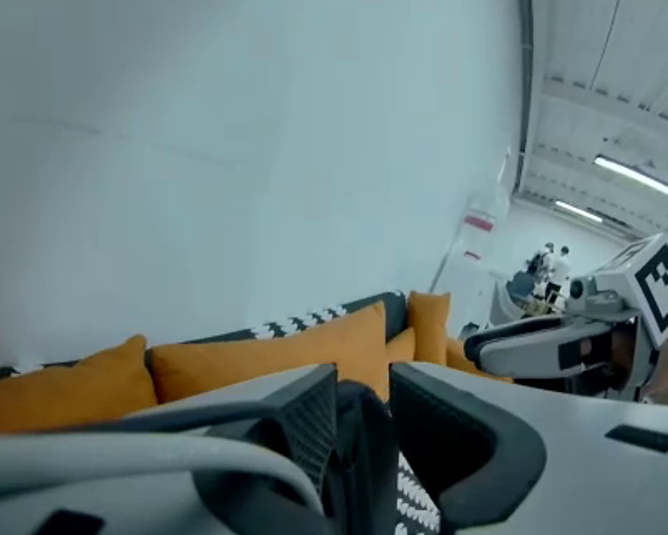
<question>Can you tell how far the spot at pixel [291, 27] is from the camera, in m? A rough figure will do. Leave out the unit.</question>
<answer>0.28</answer>
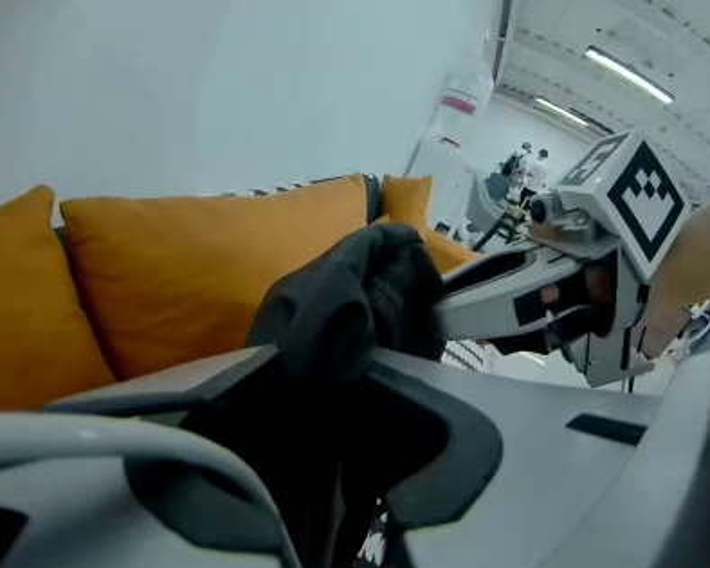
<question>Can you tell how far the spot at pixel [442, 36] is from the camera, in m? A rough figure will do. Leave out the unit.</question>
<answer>0.86</answer>
